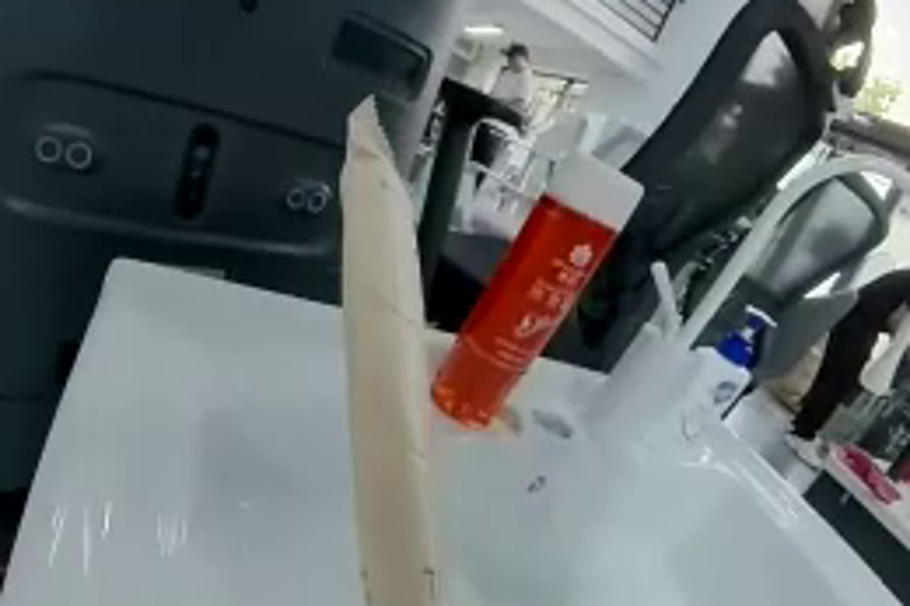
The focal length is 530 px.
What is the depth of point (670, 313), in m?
0.418
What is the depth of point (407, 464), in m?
0.110
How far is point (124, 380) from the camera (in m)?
0.259
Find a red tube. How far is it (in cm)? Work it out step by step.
Location: (519, 303)
Endpoints: (456, 423), (607, 166)
Size in pixels = sqrt((607 - 456)**2 + (423 - 166)**2) = 298 px
Physical size ~ 21.0 cm
Distance = focal length * physical size / size in pixels = 530 * 21.0 / 298 = 37.3 cm
